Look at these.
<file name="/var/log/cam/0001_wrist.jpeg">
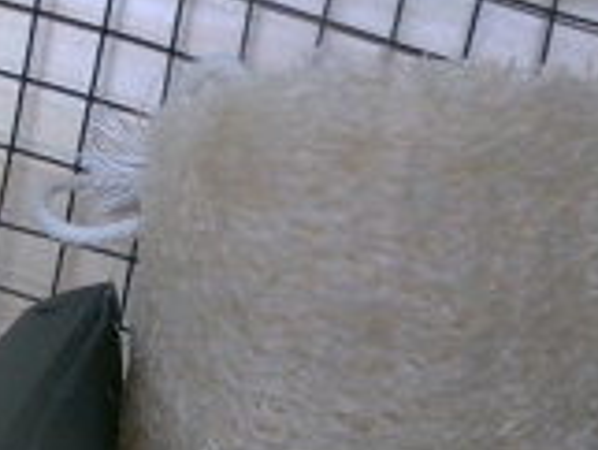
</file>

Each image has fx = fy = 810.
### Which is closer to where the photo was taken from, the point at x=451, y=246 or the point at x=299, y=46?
the point at x=451, y=246

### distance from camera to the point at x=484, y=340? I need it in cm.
6.9cm

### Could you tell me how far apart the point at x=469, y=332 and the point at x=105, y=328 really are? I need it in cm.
4.2cm

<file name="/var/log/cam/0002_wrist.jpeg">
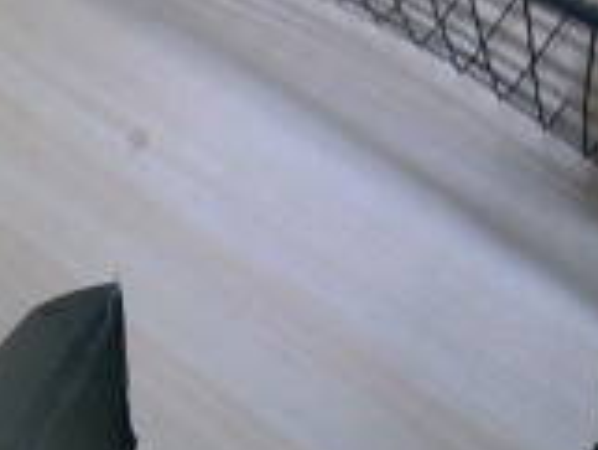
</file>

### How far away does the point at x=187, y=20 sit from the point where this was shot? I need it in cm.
24.1cm

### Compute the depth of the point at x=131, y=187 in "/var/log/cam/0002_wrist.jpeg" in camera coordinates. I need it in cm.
23.0cm

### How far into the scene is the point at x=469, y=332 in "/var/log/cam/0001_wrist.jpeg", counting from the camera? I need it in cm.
6.9cm

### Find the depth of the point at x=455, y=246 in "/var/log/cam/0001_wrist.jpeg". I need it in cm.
6.8cm

